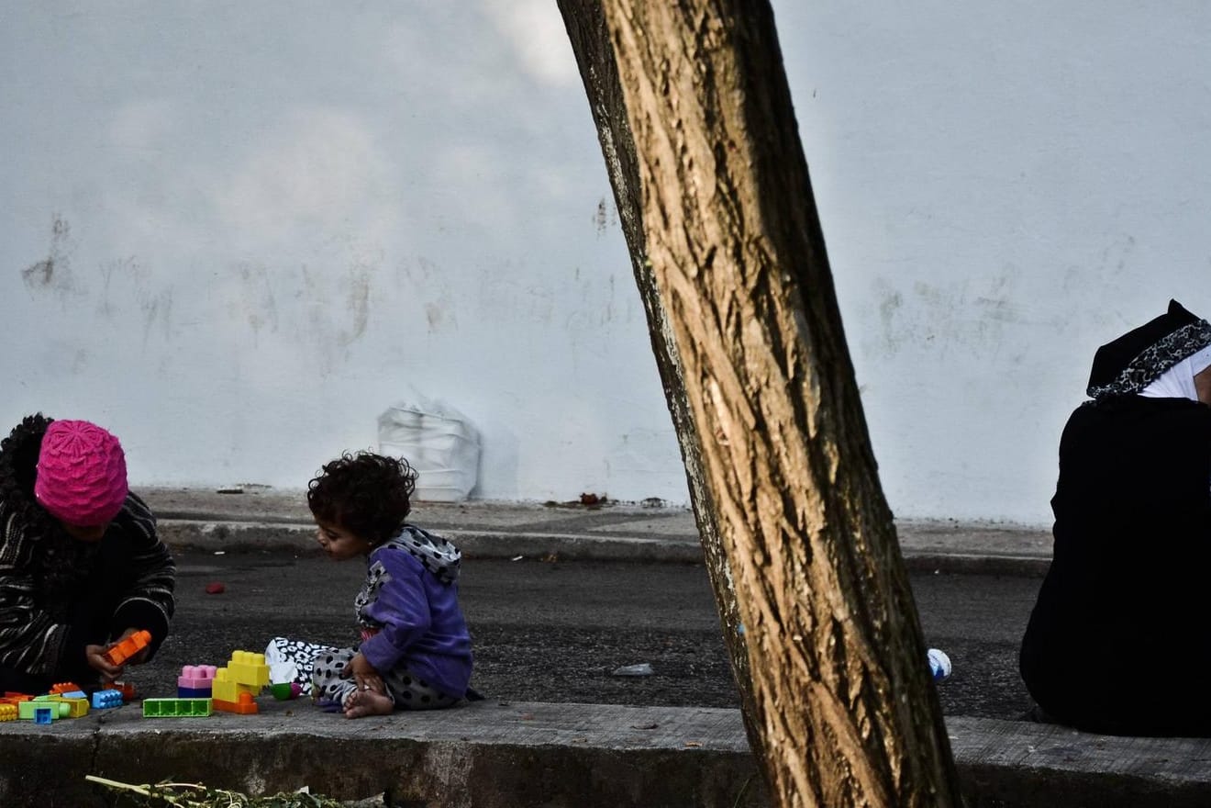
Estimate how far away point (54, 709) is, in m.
8.01
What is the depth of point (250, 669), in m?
8.38
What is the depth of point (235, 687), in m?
8.33
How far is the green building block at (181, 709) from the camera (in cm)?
807.0
